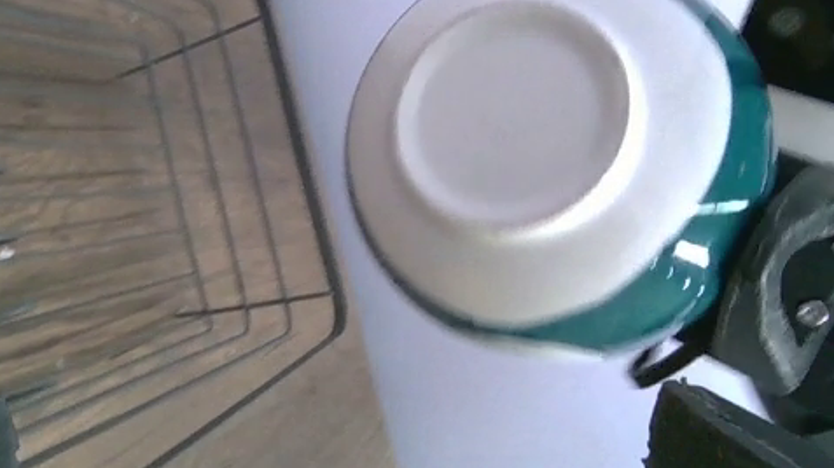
**Question:** Which way, closer to the camera or farther from it, must the mug be carried to arrive at the dish rack at (37, 196)?
**Answer:** farther

**Question:** For the gripper to line itself up with the mug, does it need to move left or right?
**Answer:** right

**Question:** To get to the dish rack at (37, 196) in this view, which way must the mug slide, left or right?
**Answer:** left

